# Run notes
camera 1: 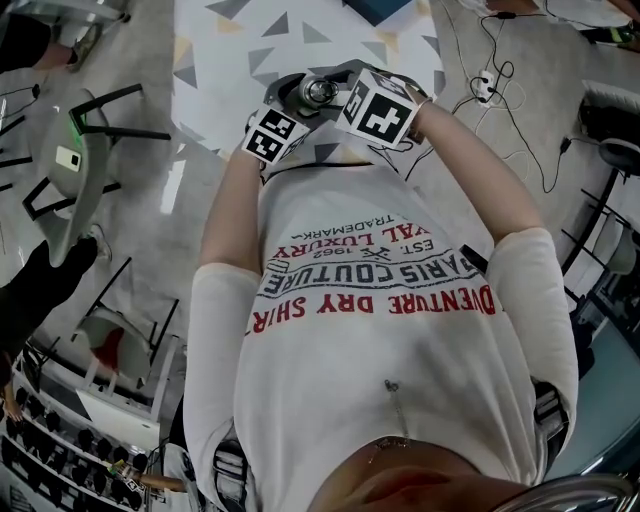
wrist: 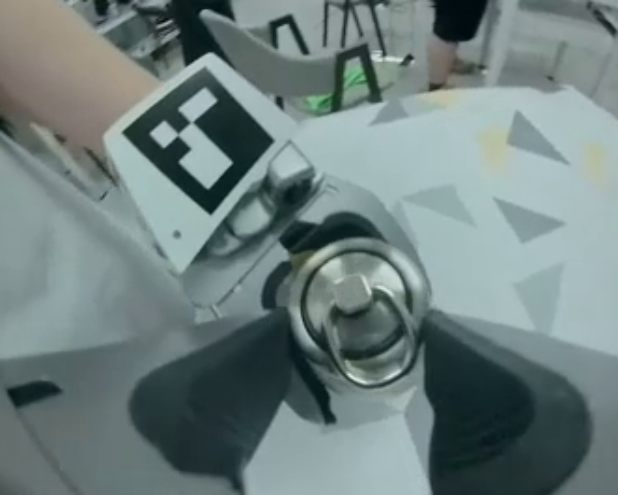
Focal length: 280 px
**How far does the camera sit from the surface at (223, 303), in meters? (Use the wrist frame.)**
0.145m

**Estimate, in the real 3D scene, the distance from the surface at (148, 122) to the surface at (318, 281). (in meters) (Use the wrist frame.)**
0.095m

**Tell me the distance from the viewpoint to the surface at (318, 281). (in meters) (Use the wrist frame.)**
0.107m

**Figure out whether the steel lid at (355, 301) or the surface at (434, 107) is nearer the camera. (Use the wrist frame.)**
The steel lid at (355, 301)

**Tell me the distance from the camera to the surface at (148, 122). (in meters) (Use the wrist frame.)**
0.104m

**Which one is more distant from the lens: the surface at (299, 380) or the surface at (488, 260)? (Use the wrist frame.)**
The surface at (488, 260)

